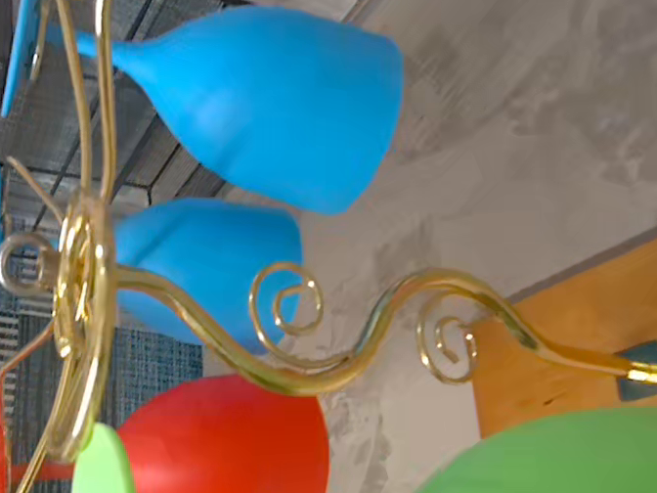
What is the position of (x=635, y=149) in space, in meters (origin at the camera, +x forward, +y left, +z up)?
(0.449, -0.165, 0.047)

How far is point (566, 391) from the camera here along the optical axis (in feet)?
1.367

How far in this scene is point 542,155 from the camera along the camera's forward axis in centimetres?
49.9

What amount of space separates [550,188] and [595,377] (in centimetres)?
12.9

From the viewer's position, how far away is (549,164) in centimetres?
49.2

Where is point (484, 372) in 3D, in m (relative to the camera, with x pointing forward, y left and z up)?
(0.462, -0.095, -0.079)

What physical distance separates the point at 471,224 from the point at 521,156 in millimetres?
54

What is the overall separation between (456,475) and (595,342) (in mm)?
280

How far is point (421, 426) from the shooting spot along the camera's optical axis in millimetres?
534

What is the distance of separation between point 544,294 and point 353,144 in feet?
0.585

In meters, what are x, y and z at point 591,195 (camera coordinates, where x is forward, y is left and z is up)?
(0.463, -0.149, 0.024)

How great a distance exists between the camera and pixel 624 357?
39.4 cm

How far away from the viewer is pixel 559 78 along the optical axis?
50.0 centimetres

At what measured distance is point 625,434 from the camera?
159mm

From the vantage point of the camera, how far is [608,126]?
18.29 inches

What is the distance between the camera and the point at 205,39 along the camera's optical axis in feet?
0.997

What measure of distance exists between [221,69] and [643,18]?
0.275 m
